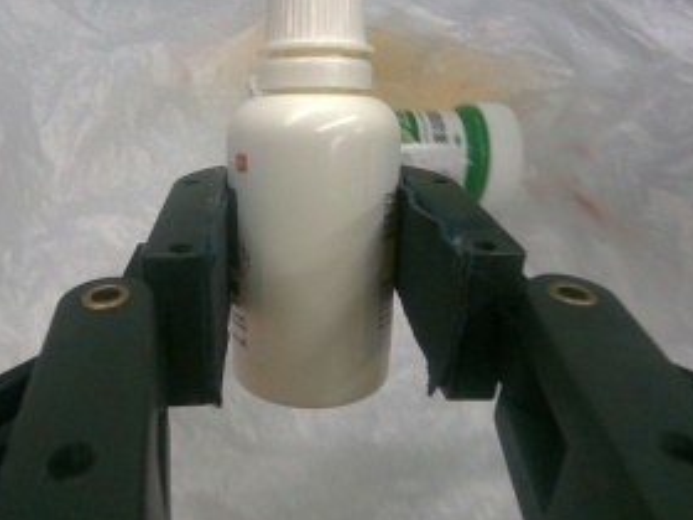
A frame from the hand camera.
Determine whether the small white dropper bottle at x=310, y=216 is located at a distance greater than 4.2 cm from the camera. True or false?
True.
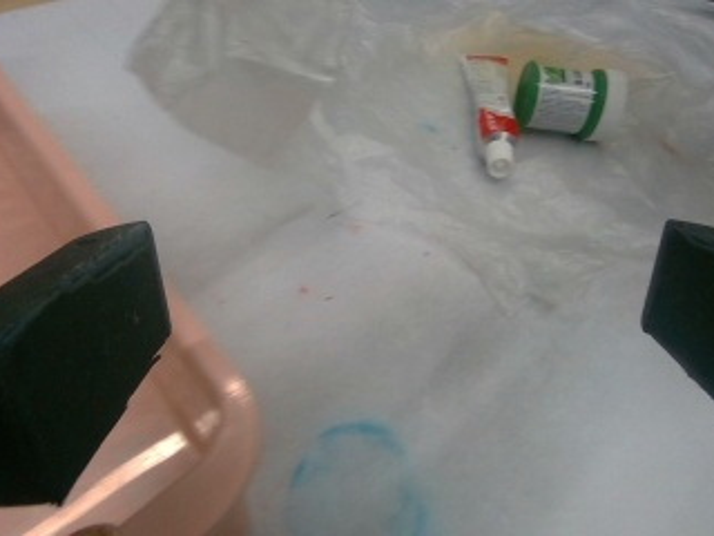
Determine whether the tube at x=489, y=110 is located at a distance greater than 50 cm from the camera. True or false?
False.
